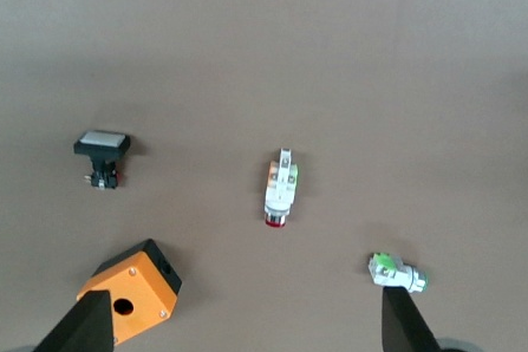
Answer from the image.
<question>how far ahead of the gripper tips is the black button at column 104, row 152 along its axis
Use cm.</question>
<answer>It's 31.1 cm.</answer>
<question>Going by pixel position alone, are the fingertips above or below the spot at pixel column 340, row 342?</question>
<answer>The fingertips appear above the spot at pixel column 340, row 342 in the frame.</answer>
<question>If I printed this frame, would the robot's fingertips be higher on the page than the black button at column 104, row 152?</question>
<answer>No.</answer>
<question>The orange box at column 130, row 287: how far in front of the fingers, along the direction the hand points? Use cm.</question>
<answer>Approximately 30.0 cm.</answer>
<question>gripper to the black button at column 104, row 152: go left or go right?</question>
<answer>I'd say left.</answer>
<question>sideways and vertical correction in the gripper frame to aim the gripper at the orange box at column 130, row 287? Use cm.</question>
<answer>To line the gripper up with the orange box at column 130, row 287 in its own frame, it should move 14.5 cm to the left and 13.3 cm down.</answer>
